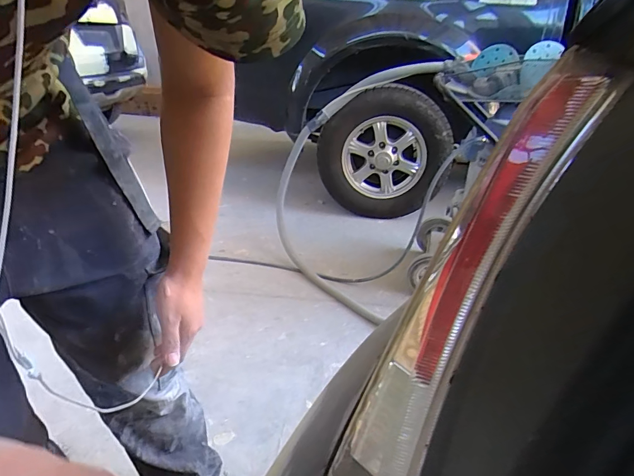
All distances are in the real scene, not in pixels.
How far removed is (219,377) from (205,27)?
108.7 centimetres

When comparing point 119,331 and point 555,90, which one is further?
point 119,331

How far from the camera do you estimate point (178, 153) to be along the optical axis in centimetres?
45.2

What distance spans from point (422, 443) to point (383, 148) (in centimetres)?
182.1

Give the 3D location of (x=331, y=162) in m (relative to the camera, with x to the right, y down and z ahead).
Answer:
(0.072, -0.366, 1.891)

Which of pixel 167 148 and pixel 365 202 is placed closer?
pixel 167 148

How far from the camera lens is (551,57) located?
110.2cm

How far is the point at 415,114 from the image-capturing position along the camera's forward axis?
1.800 metres

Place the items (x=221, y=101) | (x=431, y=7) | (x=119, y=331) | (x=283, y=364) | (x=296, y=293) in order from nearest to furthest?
(x=221, y=101), (x=119, y=331), (x=283, y=364), (x=296, y=293), (x=431, y=7)

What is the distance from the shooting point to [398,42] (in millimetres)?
1659

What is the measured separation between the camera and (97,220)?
50.4 centimetres

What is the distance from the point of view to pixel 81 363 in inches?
22.32

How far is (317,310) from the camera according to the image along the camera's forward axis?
141.8 cm

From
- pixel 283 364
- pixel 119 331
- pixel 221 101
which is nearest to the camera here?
pixel 221 101

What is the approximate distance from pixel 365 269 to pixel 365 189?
496 millimetres

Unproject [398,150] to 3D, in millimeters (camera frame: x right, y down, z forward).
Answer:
(396, -423, 1890)

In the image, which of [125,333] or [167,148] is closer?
[167,148]

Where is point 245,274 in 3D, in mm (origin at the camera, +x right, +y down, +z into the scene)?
(-279, 143, 1530)

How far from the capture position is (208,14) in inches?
11.29

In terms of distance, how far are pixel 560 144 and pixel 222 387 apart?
1.172 metres

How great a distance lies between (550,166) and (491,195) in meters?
0.028

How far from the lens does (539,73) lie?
109.1cm

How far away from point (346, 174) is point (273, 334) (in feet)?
3.053
